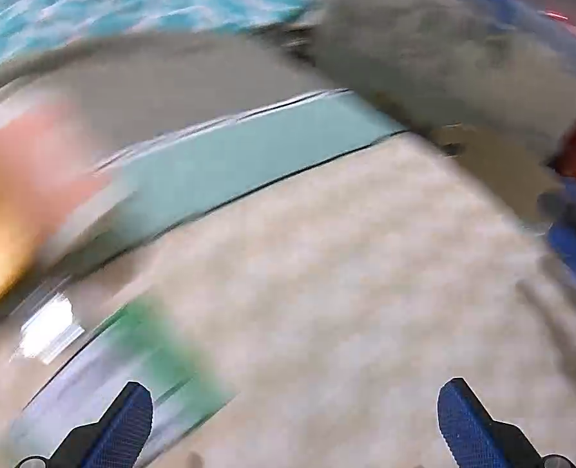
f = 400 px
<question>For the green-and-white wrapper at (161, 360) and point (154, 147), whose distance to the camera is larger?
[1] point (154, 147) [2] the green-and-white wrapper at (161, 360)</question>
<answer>[1]</answer>
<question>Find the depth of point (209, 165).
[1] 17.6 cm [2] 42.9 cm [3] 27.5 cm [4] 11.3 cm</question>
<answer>[3]</answer>
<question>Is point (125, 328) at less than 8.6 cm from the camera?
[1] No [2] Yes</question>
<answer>[1]</answer>
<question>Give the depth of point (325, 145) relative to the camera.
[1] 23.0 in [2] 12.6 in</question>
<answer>[2]</answer>
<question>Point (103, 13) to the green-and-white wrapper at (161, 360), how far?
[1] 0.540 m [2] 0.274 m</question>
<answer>[1]</answer>
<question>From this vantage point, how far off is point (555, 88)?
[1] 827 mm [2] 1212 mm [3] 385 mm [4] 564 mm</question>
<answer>[3]</answer>
